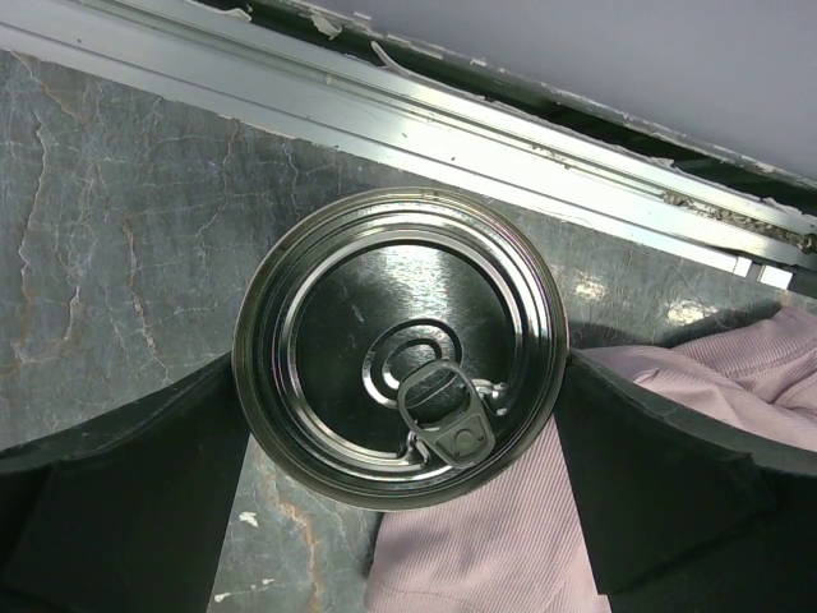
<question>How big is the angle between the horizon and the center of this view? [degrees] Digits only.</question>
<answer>75</answer>
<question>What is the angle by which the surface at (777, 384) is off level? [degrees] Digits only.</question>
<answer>21</answer>
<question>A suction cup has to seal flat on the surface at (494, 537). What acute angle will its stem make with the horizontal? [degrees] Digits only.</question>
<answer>50</answer>
